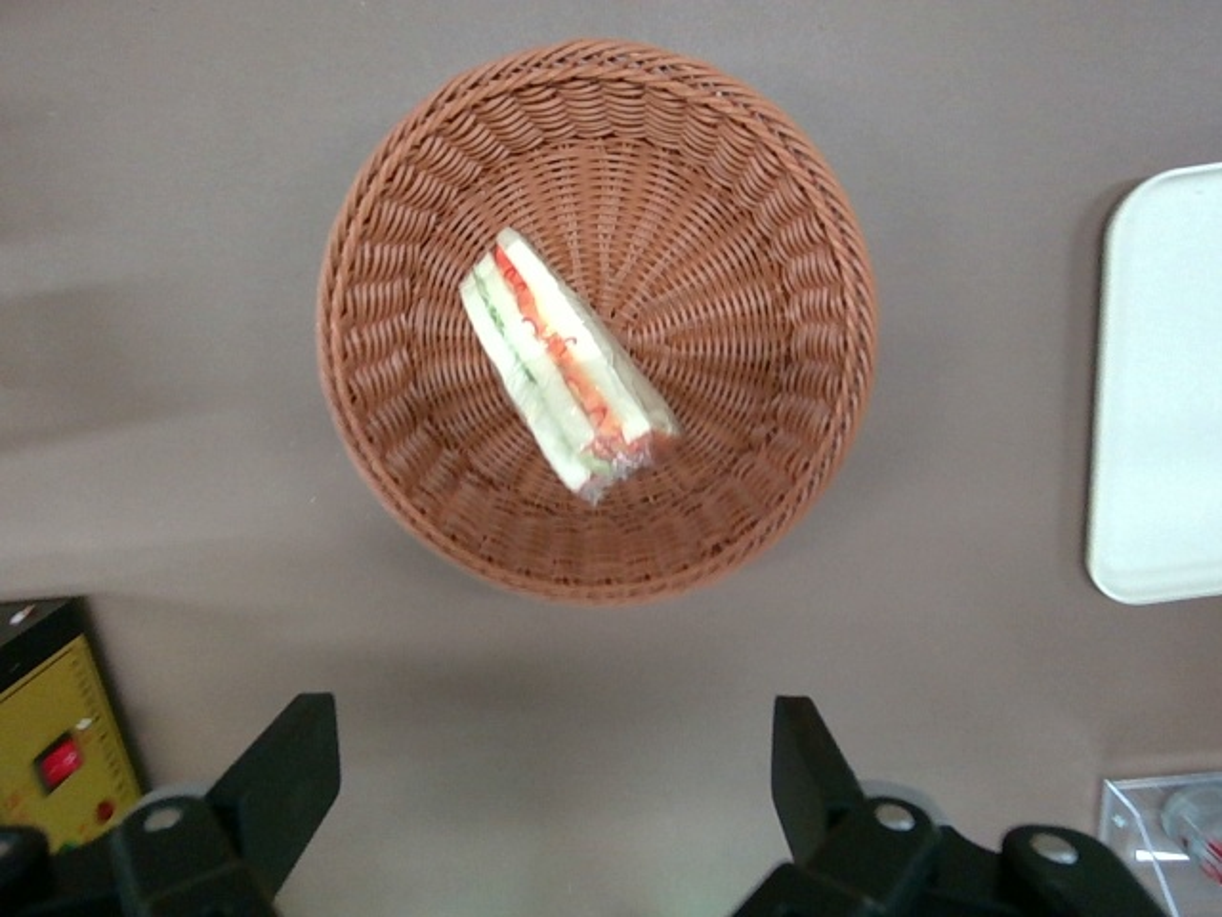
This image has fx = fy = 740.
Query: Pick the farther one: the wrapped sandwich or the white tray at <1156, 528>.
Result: The white tray
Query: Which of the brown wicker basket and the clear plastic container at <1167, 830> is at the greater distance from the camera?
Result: The clear plastic container
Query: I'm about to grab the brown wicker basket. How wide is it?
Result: 0.285 meters
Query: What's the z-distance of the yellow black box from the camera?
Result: 0.470 meters
